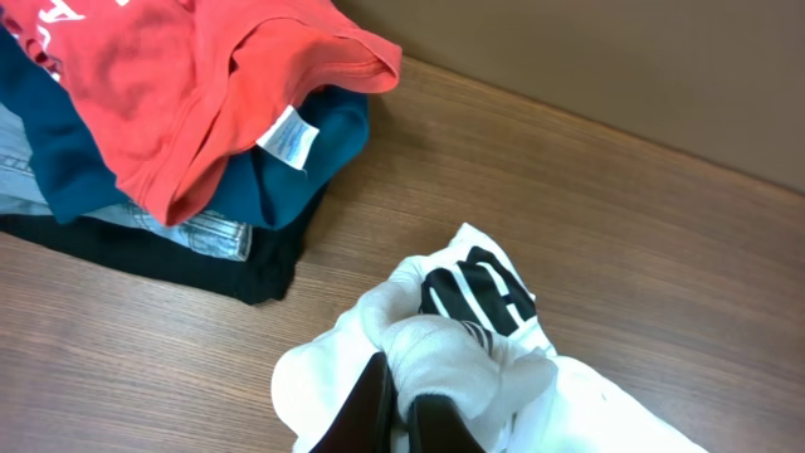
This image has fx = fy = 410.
In image coordinates, is the garment located at [157, 63] located right or left of the label? Answer: left
Is the label thinner than 0.06 metres in width? Answer yes or no. Answer: yes
If the robot picked up the label and carried it over to the garment located at [157, 63], would it move up or down in the image? Answer: up
